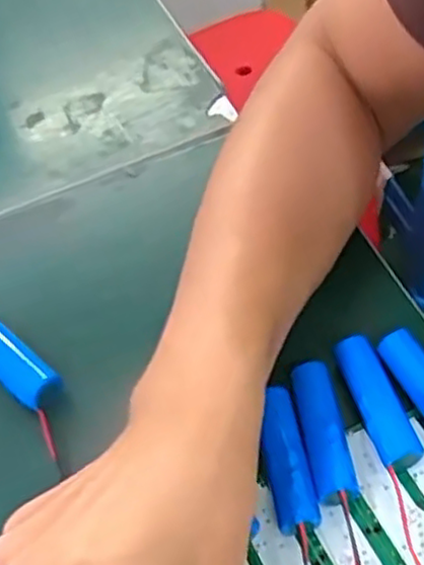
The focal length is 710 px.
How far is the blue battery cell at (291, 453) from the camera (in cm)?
30.9
